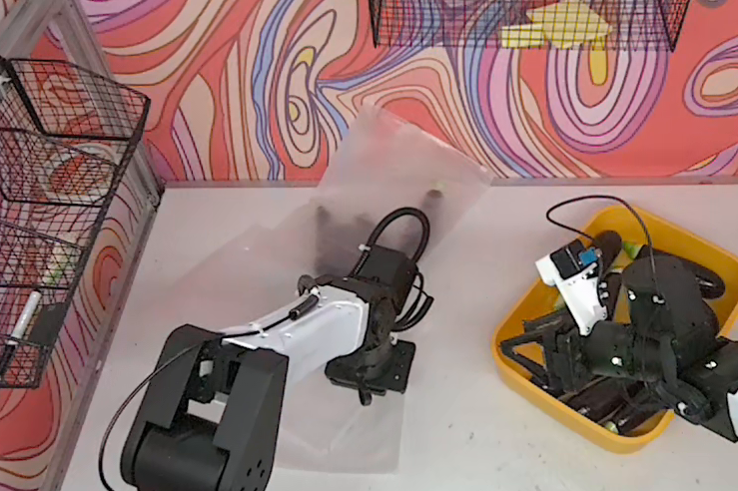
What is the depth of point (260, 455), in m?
0.535
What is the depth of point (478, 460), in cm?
92.9
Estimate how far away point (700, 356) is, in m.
0.662
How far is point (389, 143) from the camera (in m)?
1.183
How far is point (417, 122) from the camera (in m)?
1.172
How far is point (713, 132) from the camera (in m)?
1.198
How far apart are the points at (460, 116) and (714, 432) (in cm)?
68.6
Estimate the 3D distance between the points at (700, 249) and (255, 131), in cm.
72.2
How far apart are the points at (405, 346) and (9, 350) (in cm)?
41.9
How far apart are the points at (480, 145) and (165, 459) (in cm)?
80.2
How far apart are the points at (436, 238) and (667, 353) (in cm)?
55.7
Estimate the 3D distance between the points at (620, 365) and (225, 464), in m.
0.386
